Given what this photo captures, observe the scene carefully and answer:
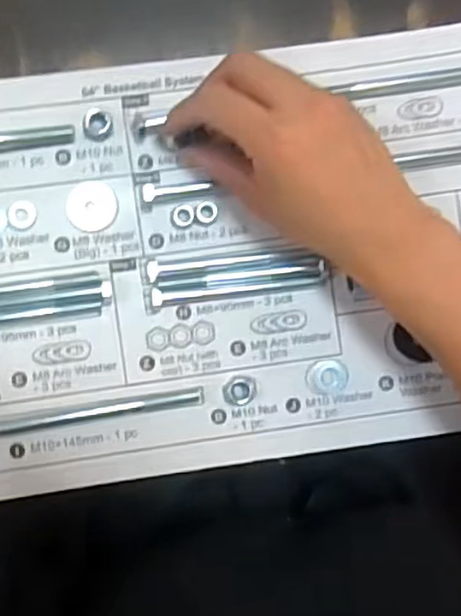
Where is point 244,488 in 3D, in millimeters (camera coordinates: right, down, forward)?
(8, 120, 442)

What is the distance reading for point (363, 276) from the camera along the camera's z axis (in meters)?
0.362

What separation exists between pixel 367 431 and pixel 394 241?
0.126 metres

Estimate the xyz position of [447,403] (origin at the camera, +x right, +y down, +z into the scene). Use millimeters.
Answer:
(126, 57, 412)

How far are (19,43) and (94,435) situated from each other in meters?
0.235

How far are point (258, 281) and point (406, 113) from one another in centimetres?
13.5

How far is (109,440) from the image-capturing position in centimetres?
38.1

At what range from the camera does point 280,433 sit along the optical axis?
1.319 ft

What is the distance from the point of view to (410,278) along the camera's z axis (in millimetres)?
352

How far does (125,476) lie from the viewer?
385 millimetres

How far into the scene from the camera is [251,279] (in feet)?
1.299

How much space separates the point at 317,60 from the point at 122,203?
0.473 ft

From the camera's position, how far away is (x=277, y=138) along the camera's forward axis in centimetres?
32.6

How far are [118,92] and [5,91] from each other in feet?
0.217

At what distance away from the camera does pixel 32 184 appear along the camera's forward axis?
0.377 meters

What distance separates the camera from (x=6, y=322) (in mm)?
370

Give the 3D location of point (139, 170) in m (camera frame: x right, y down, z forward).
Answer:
(-0.054, -0.081, 0.388)

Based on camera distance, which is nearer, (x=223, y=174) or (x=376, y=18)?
(x=223, y=174)

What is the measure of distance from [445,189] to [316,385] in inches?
5.57
